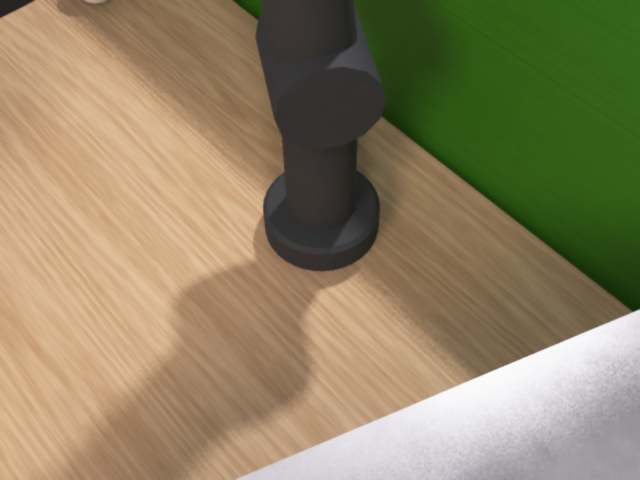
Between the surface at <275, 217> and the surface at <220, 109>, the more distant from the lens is the surface at <220, 109>.
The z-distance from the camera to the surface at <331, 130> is 60.3 cm.
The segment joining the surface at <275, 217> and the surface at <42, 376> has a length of 23.9 cm.
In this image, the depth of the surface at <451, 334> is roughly 70.5 cm.
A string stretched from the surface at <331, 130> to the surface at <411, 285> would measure 19.2 cm.
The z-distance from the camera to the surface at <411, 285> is 73.4 cm.
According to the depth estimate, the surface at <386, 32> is 77.7 cm from the camera.
